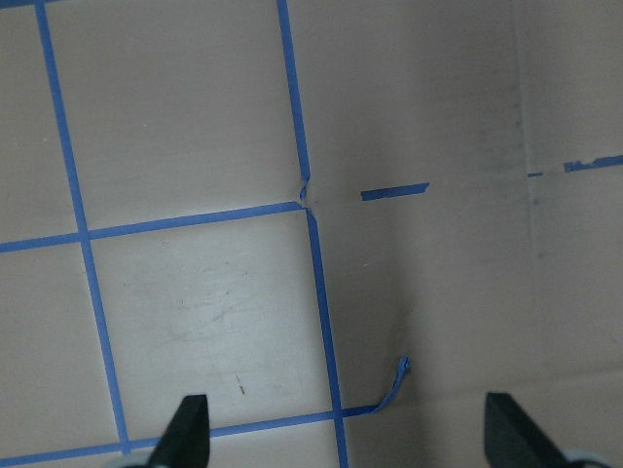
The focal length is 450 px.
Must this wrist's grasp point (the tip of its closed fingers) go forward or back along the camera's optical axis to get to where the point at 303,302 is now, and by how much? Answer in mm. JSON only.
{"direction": "forward", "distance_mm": 335}

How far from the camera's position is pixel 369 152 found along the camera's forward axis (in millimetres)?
479

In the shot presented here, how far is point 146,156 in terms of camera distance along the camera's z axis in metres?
0.470

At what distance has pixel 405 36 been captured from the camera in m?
0.467

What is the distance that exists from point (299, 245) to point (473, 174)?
203mm

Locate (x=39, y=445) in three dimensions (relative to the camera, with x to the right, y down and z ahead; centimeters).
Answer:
(-31.0, 23.7, 50.1)

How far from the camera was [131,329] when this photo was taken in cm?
49.1

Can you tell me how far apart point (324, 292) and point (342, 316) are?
3.4cm

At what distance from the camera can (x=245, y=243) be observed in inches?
19.09

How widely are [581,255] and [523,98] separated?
0.186 m

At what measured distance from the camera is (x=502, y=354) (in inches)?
20.18

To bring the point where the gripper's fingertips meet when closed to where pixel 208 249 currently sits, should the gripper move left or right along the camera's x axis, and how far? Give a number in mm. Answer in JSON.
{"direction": "left", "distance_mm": 127}

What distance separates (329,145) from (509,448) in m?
0.384

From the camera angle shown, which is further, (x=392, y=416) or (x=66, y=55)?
(x=392, y=416)

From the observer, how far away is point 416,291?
49.9cm

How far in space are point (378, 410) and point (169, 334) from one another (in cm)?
24.9

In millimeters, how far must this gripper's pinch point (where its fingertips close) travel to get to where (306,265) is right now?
332

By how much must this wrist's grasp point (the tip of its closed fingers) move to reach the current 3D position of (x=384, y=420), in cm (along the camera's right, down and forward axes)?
(6.8, 15.6, 35.5)

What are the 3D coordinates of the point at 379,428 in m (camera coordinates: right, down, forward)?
(0.073, 0.224, 0.517)

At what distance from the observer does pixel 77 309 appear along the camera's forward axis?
486 millimetres

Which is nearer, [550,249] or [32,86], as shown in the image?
[32,86]

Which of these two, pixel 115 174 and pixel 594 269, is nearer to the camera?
pixel 115 174

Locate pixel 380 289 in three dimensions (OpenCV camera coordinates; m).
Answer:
(0.071, 0.061, 0.497)

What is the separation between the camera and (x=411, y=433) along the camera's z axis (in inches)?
20.44

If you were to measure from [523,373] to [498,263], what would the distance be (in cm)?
13.3
